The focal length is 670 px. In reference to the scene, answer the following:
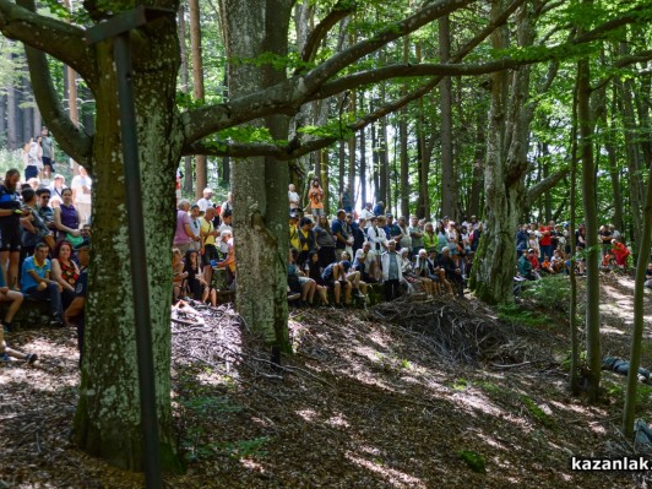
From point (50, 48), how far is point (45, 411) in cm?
321

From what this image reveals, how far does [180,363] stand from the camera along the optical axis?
27.7ft

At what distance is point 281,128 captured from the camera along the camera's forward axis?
31.5ft

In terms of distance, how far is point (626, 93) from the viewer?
23.5 metres

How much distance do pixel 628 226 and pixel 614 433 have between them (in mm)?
26748

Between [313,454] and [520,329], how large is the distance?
9.45 metres

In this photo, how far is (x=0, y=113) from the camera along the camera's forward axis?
38.0 metres

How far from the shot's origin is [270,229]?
9459 millimetres

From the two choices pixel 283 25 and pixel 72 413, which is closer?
pixel 72 413

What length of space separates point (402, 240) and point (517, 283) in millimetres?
4207

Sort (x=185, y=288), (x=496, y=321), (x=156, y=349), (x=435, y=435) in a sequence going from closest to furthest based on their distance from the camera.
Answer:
(x=156, y=349) → (x=435, y=435) → (x=185, y=288) → (x=496, y=321)

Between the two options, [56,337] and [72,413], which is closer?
[72,413]

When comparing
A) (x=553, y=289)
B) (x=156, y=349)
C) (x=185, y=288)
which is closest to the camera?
(x=156, y=349)

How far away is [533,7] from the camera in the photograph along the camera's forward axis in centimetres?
1472

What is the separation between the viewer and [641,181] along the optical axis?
25.2 metres

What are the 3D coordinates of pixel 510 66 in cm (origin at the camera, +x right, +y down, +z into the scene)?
(180, -174, 652)

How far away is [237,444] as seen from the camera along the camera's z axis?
6456 mm

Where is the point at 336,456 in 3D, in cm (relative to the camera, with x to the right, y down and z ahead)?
(11, 219, 693)

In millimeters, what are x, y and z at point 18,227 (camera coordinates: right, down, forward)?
(-4275, -239, 9448)

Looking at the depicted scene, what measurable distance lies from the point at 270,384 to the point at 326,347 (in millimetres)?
2385

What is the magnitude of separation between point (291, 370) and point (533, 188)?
11.5 meters

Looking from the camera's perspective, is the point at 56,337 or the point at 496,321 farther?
the point at 496,321

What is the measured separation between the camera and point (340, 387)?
9.26 meters
